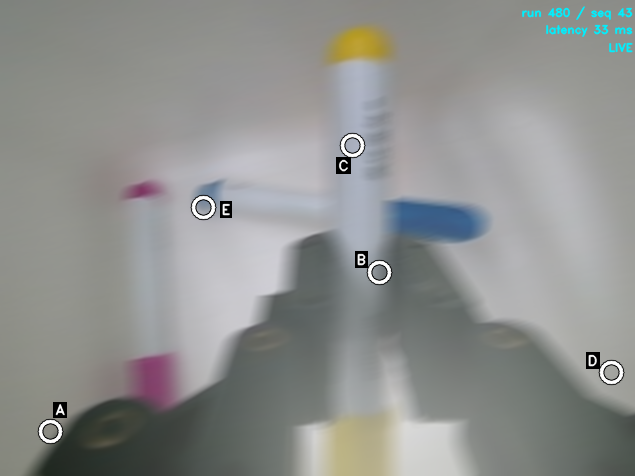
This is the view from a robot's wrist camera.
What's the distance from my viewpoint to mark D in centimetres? 20.2cm
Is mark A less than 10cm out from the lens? no
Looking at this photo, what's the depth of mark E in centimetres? 22.5cm
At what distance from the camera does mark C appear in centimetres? 9.3cm
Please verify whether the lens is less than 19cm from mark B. yes
